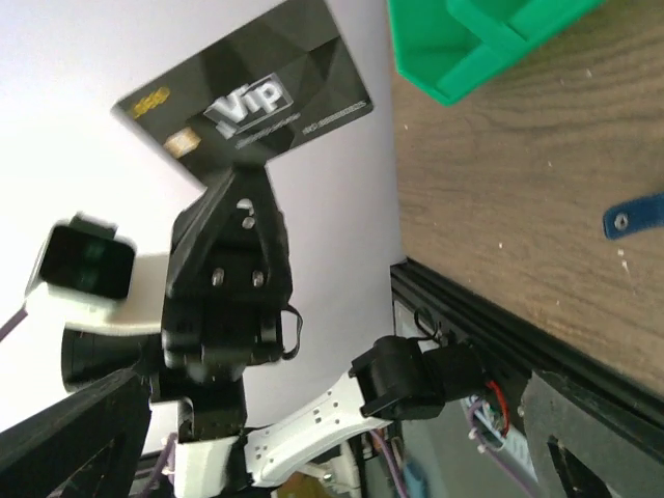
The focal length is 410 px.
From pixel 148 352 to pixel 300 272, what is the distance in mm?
469

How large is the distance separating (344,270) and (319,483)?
106.3cm

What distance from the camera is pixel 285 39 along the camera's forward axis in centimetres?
13.1

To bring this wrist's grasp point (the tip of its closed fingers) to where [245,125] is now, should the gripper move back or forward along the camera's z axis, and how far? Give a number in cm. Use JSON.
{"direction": "forward", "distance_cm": 6.0}

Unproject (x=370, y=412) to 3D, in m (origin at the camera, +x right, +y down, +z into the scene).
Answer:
(0.043, 0.170, 0.419)

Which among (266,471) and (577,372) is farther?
(266,471)

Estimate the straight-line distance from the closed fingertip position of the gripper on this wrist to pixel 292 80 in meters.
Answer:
0.106

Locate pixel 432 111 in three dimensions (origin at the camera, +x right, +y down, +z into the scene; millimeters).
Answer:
(131, -176, 516)

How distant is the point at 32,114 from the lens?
589 mm

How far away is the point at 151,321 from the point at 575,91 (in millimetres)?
331

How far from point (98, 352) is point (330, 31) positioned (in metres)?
0.241

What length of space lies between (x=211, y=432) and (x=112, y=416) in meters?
0.292

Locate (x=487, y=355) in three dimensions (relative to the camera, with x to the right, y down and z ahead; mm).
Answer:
(178, 120, 455)

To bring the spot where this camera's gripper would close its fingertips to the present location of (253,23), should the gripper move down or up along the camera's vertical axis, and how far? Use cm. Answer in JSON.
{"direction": "up", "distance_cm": 10.5}

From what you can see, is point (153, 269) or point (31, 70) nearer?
point (153, 269)

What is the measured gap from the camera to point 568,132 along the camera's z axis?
12.29 inches

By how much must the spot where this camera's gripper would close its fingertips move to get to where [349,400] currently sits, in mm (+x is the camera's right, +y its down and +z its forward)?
(20, 133, 349)

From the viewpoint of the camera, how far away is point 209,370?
0.222m

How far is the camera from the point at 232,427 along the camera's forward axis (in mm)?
346

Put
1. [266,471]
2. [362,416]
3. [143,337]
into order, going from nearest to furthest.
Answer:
[143,337]
[362,416]
[266,471]

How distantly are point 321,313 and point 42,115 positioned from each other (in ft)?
1.794

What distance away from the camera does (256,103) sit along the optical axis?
0.148m

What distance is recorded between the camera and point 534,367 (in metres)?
0.390

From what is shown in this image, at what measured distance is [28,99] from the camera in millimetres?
584

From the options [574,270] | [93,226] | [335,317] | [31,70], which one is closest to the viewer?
[93,226]

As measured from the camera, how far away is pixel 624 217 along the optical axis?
0.765 feet

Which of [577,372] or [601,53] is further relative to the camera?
[577,372]
